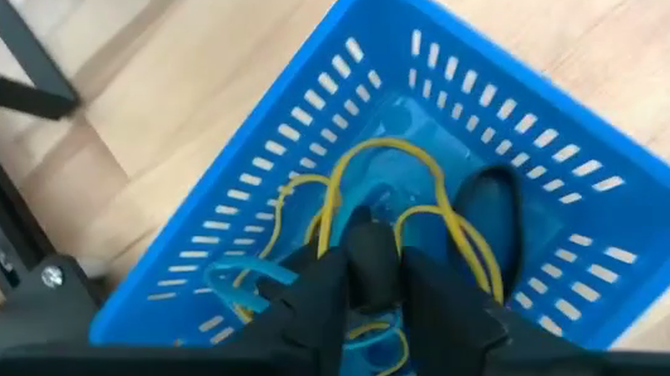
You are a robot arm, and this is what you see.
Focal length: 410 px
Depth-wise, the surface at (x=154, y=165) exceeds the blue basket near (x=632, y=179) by 9.6 centimeters.
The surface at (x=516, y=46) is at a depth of 16.1 centimeters.
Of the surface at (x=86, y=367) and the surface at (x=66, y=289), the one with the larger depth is the surface at (x=66, y=289).
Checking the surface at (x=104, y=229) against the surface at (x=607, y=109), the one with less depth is the surface at (x=607, y=109).
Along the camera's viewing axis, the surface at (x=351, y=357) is 15.7 centimeters out.
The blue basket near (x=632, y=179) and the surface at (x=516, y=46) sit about 7.9 centimeters from each other.
